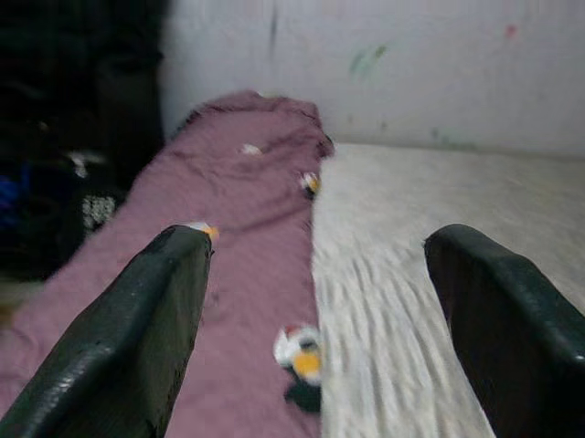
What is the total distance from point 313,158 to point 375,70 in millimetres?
402

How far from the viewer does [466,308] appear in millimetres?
82

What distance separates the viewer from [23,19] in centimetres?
82.0

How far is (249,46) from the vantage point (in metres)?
1.182

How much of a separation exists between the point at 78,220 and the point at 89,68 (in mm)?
416

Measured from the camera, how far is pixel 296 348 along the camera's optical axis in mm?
496

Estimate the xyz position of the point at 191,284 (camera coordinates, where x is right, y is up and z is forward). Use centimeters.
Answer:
(-2.3, -1.6, 8.4)

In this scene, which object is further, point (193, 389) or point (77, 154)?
point (77, 154)

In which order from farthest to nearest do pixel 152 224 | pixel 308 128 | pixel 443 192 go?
1. pixel 308 128
2. pixel 443 192
3. pixel 152 224

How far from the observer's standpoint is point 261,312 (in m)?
0.544

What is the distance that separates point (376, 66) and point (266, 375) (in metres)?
1.040

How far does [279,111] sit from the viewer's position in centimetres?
118.8

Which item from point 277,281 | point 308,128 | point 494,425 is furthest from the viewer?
point 308,128

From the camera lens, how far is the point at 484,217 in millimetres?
866

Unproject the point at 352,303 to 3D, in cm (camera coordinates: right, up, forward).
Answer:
(9.6, -14.5, 60.1)

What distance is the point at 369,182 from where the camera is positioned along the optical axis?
1.003 meters

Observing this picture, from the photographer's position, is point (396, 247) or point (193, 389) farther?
point (396, 247)

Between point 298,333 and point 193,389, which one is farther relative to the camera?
point 298,333

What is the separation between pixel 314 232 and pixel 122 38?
0.651 metres

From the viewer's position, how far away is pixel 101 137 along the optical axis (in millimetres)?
981

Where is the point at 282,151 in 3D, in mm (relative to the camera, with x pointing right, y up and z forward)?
(-29, 178, 1039)

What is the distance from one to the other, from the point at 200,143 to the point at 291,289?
583mm

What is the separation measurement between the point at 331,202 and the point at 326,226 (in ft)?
0.365
